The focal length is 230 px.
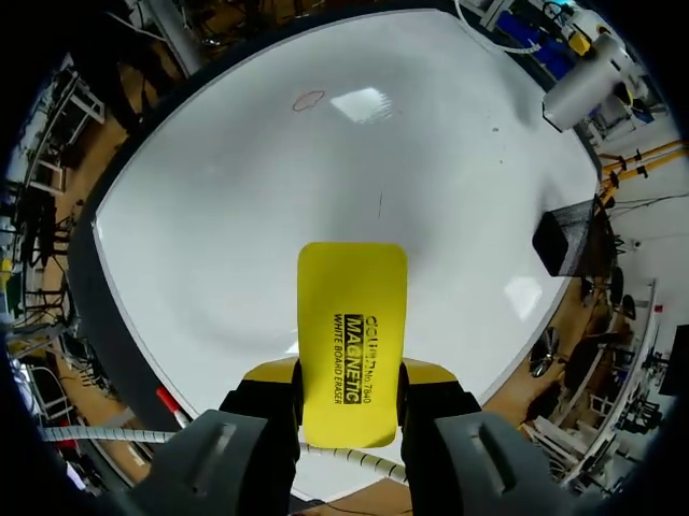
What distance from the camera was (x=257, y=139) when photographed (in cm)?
20.9

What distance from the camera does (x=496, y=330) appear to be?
21.7cm

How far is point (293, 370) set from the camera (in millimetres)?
83

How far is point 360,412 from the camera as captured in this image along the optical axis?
0.280 ft

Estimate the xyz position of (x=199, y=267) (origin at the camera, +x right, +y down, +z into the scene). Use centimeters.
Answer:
(-15.7, 0.4, 19.9)

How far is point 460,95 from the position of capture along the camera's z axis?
0.229m

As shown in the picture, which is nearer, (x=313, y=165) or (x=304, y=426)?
(x=304, y=426)

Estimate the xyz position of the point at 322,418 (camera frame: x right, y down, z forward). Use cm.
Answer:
(-1.3, 7.1, 8.5)

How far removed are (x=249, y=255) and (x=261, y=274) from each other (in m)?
0.022

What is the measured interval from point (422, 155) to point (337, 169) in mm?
95

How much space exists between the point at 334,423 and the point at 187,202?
9.95 inches

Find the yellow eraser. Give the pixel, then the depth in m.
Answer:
(352,312), 0.089 m

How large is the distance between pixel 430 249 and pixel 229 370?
0.796 ft

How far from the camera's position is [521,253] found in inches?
8.80

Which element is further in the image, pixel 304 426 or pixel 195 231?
pixel 195 231

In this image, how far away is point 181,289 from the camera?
19.6 centimetres

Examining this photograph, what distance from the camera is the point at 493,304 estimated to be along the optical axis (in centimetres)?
21.8

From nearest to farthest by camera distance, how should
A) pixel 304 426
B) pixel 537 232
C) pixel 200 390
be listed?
pixel 304 426
pixel 200 390
pixel 537 232
